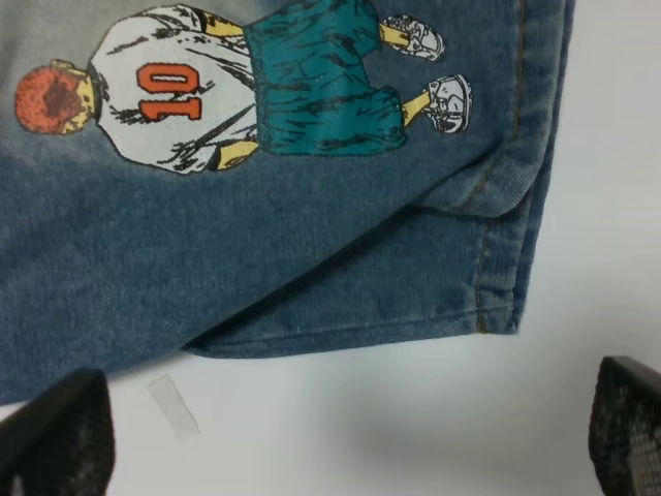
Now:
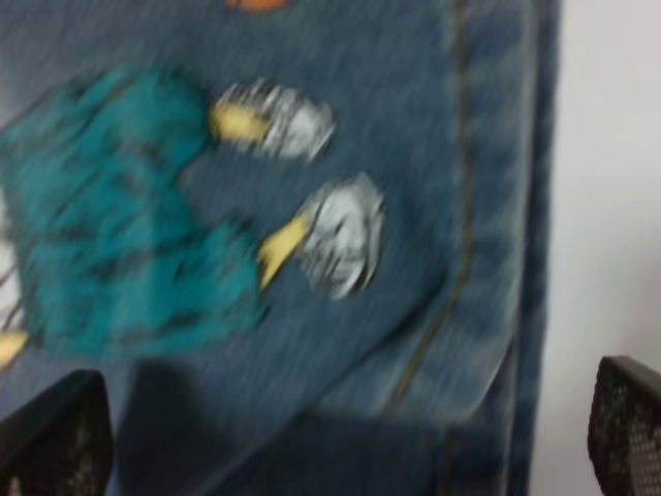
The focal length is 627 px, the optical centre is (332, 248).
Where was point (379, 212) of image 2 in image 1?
[469, 96]
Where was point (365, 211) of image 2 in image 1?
[463, 92]
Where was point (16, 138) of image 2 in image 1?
[267, 29]
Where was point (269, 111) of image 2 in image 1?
[409, 34]
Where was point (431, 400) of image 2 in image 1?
[494, 197]
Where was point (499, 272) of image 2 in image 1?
[535, 133]
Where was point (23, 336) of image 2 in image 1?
[255, 144]
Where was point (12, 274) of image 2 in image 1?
[251, 108]
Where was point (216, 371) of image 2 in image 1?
[377, 168]
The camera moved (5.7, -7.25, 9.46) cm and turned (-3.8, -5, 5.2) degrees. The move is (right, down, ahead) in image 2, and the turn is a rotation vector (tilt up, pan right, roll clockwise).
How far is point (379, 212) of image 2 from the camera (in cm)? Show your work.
Same point in image 1: (469, 96)
Lens distortion: small
Corrected for the turn = (469, 96) rotated by (3.8, 5, -5.2) degrees = (514, 32)
Shift in y = 32 - 212 = -180 px
Pixels from centre = 32 - 248 = -216 px
Depth = (focal length * move down - pixels from centre * move ahead) / shift = (627 * (-7.25) - (-216) * 9.46) / (-180) = (-4545.75 - (-2043.36)) / (-180) = -2502.39 / (-180) = 13.9 cm
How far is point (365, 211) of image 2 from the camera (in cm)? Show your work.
Same point in image 1: (463, 92)
Lens distortion: small
Corrected for the turn = (463, 92) rotated by (3.8, 5, -5.2) degrees = (507, 29)
Shift in y = 29 - 211 = -182 px
Pixels from centre = 29 - 248 = -219 px
Depth = (focal length * move down - pixels from centre * move ahead) / shift = (627 * (-7.25) - (-219) * 9.46) / (-182) = (-4545.75 - (-2071.74)) / (-182) = -2474.01 / (-182) = 13.6 cm
